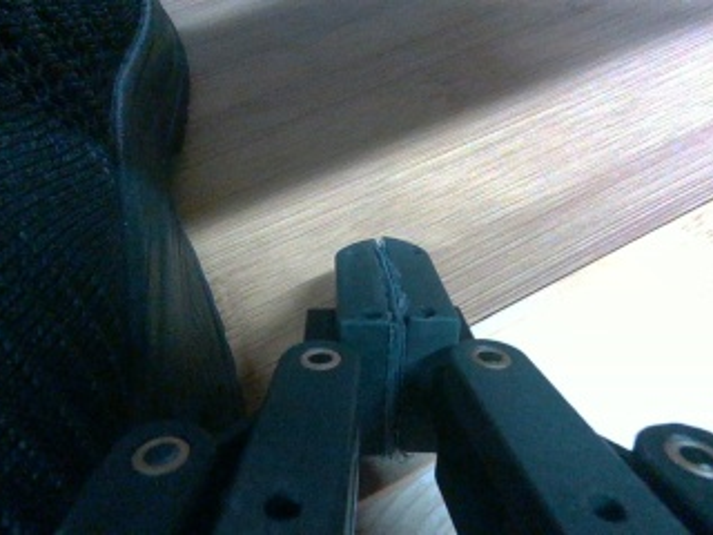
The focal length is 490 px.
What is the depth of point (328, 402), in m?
0.061
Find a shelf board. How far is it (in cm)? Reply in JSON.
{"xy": [482, 143], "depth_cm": 14.1}
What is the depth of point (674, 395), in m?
0.102
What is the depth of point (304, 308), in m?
0.117
